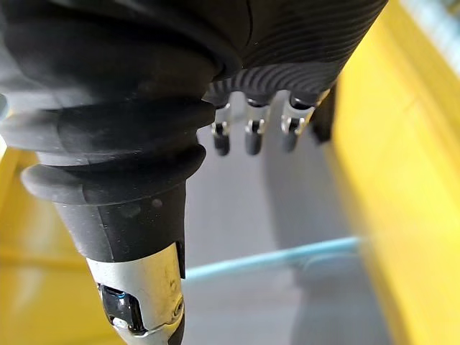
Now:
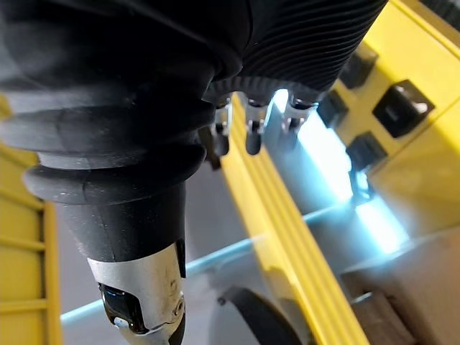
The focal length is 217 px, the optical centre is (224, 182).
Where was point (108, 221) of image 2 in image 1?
on the gripper
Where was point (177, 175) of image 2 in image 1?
on the gripper
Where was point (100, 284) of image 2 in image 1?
on the gripper
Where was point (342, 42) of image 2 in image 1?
on the gripper
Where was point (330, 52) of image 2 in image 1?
on the gripper
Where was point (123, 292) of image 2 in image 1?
on the gripper
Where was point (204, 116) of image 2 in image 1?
on the gripper
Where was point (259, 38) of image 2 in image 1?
on the gripper
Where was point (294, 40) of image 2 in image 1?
on the gripper
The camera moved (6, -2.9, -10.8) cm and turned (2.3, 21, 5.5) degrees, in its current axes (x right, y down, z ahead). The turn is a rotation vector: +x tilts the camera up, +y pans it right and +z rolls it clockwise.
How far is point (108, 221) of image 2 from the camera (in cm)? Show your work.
In image 1: it moves with the camera, so can't triangulate
Depth ≈ 6.8 cm
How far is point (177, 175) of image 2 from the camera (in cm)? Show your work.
In image 1: it moves with the camera, so can't triangulate
Depth ≈ 6.7 cm
